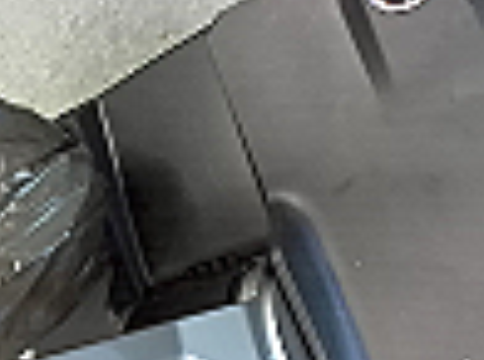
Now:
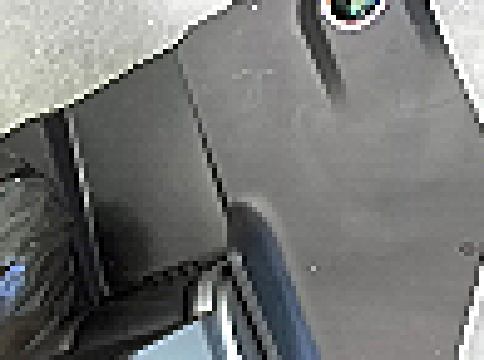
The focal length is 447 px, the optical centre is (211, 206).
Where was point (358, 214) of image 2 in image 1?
[405, 209]
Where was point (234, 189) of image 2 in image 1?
[273, 184]
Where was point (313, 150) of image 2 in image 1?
[357, 141]
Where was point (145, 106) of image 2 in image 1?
[178, 90]
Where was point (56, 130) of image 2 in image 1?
[90, 118]
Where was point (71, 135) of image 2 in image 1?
[105, 122]
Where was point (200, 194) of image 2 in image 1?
[238, 184]
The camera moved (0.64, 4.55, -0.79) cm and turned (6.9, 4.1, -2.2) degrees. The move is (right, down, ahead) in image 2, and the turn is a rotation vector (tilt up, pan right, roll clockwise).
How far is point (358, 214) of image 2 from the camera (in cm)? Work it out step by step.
Match in image 1: (405, 209)
Lens distortion: small
Without the rotation = (405, 209) rotated by (-6.9, -4.1, 2.2) degrees = (368, 269)
Parallax in y = 269 − 214 = 55 px
Pixels from centre = 269 − 206 = 63 px
Depth = (focal length × move down − pixels from centre × move ahead) / parallax = (447 × 4.55 − 63 × (-0.79)) / 55 = (2033.85 − (-49.77)) / 55 = 2083.62 / 55 = 37.9 cm
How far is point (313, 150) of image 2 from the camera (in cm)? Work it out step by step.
Match in image 1: (357, 141)
Lens distortion: small
Without the rotation = (357, 141) rotated by (-6.9, -4.1, 2.2) degrees = (322, 201)
Parallax in y = 201 − 150 = 51 px
Pixels from centre = 201 − 206 = -5 px
Depth = (focal length × move down − pixels from centre × move ahead) / parallax = (447 × 4.55 − (-5) × (-0.79)) / 51 = (2033.85 − 3.95) / 51 = 2029.9 / 51 = 39.8 cm
